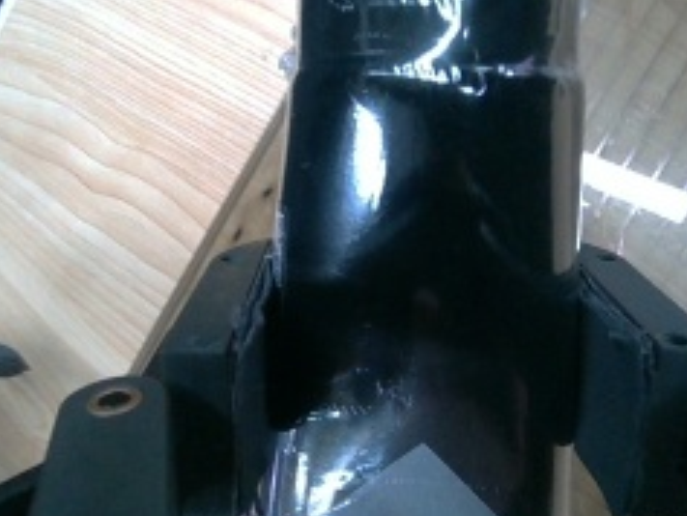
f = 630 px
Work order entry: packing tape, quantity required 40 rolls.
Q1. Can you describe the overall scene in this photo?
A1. A shiny black item in glossy, clear-edged wrapping sits between two dark gripper jaws. Behind it is a pale surface with wavy wood grain on the left, and a shiny, see-through-looking area with bright reflections on the right.

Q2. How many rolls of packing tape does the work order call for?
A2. The work order calls for 40 rolls of packing tape.

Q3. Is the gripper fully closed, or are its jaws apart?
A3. Apart, with an item between them

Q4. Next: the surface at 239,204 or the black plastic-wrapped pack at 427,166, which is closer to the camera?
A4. black plastic-wrapped pack at 427,166

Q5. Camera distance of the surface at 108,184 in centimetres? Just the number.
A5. 31.1

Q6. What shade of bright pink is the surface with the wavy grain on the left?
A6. It isn't pink; the grained surface on the left is a pale wood colour.

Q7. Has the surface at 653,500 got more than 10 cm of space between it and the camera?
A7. no

